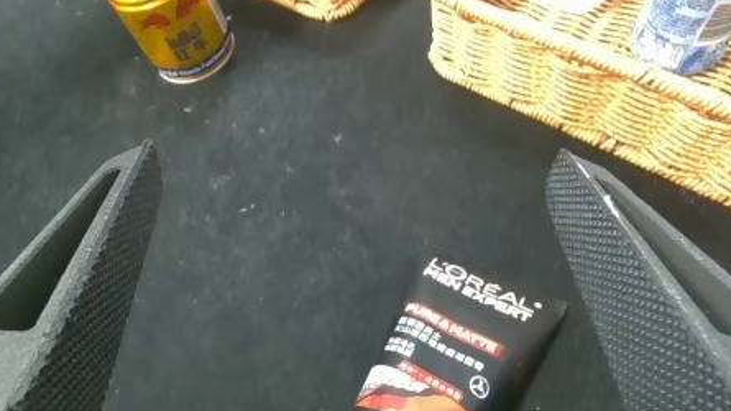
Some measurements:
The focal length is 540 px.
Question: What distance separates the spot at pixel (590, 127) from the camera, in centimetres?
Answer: Roughly 31 cm from the viewpoint.

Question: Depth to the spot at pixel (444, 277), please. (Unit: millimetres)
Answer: Approximately 282 mm.

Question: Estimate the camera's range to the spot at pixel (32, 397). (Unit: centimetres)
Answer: 7 cm or so.

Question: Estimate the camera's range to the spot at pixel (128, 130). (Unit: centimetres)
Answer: It's roughly 38 cm from the lens.

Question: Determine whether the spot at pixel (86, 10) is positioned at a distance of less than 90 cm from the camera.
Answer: yes

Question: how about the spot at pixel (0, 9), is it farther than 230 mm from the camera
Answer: yes

